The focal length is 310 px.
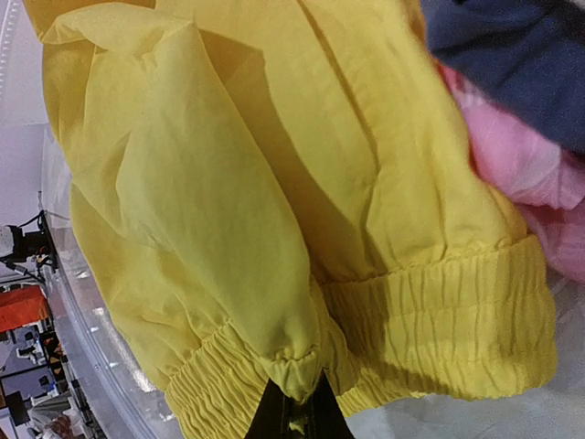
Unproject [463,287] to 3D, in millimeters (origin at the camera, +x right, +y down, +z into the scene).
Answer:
(56, 23, 91)

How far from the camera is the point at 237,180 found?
9.7 centimetres

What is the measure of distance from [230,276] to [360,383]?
0.074m

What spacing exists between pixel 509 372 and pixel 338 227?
0.085 metres

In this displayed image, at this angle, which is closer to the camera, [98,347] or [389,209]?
[389,209]

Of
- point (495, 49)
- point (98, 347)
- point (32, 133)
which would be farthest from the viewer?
point (32, 133)

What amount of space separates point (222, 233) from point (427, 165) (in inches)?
2.77

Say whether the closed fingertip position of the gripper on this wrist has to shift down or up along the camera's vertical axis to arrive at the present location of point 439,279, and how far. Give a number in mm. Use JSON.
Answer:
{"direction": "up", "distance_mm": 32}

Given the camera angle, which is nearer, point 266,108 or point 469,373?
point 469,373

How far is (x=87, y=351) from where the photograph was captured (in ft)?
1.618

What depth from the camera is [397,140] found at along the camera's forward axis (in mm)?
103

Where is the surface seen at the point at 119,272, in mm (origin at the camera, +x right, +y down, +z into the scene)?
(-111, 34, 175)

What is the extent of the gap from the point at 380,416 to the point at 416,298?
0.074 m

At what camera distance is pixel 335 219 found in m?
0.118

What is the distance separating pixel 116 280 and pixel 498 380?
208 mm

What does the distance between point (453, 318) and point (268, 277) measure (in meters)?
0.064

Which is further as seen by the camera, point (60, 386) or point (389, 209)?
point (60, 386)

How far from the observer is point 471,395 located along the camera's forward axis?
9.0cm

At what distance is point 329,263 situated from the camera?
120 mm

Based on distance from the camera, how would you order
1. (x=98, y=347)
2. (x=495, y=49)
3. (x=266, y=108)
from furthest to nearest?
(x=98, y=347), (x=266, y=108), (x=495, y=49)

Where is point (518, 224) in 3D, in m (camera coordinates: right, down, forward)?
(0.072, 0.002, 0.082)

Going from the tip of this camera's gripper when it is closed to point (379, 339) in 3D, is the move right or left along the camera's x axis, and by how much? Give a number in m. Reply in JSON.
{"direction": "right", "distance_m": 0.032}

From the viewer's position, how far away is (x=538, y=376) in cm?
7.8

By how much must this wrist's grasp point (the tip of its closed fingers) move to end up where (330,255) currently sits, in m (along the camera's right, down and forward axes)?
(0.013, -0.038, 0.027)

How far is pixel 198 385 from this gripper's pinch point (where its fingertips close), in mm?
67

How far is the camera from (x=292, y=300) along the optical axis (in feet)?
0.292

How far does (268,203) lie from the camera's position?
9.7 centimetres
